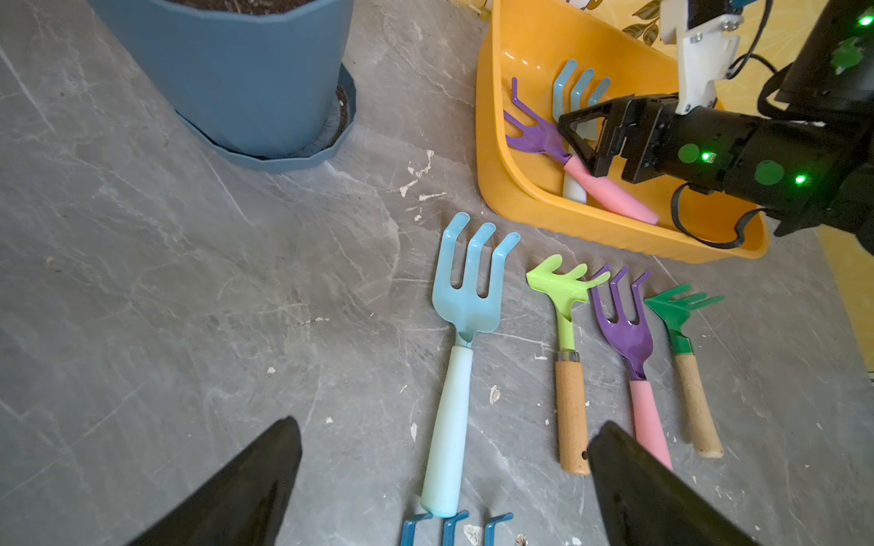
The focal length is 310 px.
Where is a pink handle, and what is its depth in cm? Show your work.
Location: (611, 196)
Endpoints: (565, 163), (647, 223)
Size in the image = √((647 - 565)² + (223 - 163)²) = 102 px
True size ≈ 9.5 cm
Depth = focal length · true size / size in the image = 310 · 9.5 / 102 = 28.9 cm
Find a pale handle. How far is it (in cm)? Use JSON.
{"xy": [705, 438], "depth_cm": 28.8}
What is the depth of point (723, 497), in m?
0.305
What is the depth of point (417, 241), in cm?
26.9
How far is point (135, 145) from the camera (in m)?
0.214
